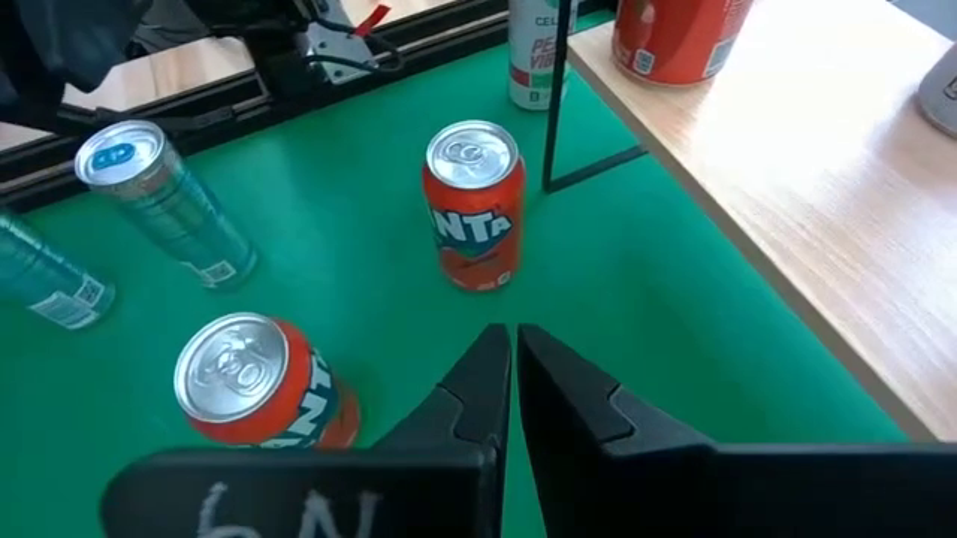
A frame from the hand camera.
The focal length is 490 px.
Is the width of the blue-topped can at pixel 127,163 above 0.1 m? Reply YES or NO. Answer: NO.
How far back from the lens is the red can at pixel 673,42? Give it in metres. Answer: 0.244 m.
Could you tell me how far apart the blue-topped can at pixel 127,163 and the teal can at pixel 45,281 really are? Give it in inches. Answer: 5.0 in.
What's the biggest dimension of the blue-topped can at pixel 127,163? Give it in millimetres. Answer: 136 mm.
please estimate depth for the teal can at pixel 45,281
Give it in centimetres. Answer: 33.3 cm.
